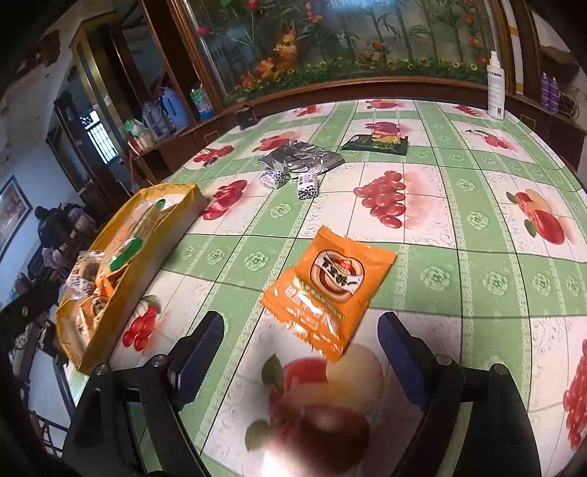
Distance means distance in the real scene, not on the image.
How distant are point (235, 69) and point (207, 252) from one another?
56.47 inches

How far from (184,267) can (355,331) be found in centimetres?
18.8

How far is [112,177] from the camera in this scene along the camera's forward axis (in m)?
2.555

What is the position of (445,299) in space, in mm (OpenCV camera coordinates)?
(98, 31, 127)

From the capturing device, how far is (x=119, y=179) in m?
2.832

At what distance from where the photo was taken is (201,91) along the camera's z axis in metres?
1.112

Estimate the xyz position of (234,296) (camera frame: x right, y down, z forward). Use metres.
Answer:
(-0.054, 0.036, 0.179)

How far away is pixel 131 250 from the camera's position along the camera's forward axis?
18.7 centimetres

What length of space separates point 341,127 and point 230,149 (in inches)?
9.56

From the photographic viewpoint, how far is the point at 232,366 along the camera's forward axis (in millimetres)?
139

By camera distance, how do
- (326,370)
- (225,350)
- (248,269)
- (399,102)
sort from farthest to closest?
(399,102) > (248,269) > (225,350) > (326,370)

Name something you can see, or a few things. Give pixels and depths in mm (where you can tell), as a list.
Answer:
- dark green packet (376, 143): 272 mm
- white spray bottle (496, 88)
- orange snack packet (330, 290): 149 mm
- silver foil pack (301, 160): 262 mm

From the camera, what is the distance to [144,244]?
0.197 m

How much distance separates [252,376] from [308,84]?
1.336m

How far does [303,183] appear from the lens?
9.31 inches

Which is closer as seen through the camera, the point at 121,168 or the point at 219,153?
the point at 219,153

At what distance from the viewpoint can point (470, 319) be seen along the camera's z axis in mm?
112

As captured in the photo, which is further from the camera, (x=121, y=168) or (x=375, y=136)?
(x=121, y=168)
